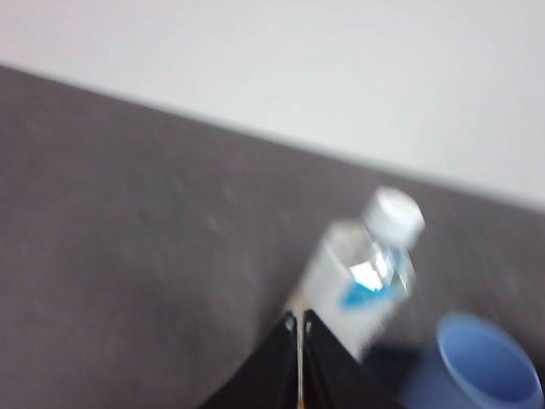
> Which is the more faraway one, the jasmine bottle near column 363, row 284 or the spot at column 355, row 158?
spot at column 355, row 158
> Can you tell if the spot at column 228, row 269 is closer to the camera than the spot at column 383, row 255? (Y/N)
N
> farther from camera: the spot at column 250, row 362 than the spot at column 44, row 343? (Y/N)
N
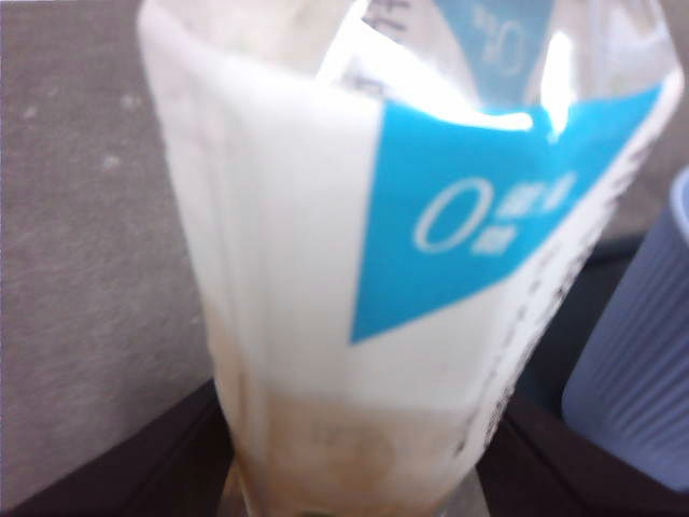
> Can you tell if the bottle near column 366, row 270 is closer to the camera than the spot at column 90, row 78? (Y/N)
Y
> farther from camera: the spot at column 172, row 187 than the spot at column 190, row 233? (Y/N)
Y
